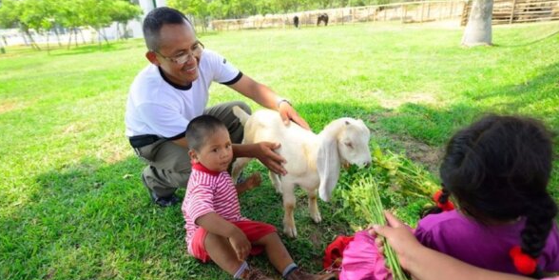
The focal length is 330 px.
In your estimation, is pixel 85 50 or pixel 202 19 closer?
pixel 85 50

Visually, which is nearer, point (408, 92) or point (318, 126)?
point (318, 126)

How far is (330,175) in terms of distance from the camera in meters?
2.24

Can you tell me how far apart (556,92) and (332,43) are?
1222cm

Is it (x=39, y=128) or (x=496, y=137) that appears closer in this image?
(x=496, y=137)

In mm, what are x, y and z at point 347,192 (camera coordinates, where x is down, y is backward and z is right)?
(347, -2190, 446)

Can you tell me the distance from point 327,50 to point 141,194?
36.7 feet

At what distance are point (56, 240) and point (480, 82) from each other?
712 cm

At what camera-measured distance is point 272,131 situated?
8.98 feet

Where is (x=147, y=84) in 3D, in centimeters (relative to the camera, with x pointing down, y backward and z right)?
(-46, -280, -110)

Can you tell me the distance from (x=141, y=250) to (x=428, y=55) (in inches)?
402

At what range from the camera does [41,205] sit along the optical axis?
3.45 m

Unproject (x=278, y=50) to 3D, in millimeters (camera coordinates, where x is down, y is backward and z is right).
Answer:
(-3935, -14812, -64)

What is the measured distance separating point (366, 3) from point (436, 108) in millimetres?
51023

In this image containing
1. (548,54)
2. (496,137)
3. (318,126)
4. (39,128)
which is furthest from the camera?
(548,54)

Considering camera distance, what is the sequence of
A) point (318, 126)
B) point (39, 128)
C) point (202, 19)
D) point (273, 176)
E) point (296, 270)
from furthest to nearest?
point (202, 19) > point (39, 128) > point (318, 126) > point (273, 176) > point (296, 270)

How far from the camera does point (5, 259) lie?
2.71 meters

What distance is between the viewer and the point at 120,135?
17.6ft

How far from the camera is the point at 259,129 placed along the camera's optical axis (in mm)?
2874

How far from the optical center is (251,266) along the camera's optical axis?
245 cm

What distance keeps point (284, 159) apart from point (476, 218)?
1442mm

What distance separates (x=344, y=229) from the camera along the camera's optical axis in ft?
9.27

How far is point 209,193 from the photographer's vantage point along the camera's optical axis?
7.57 feet
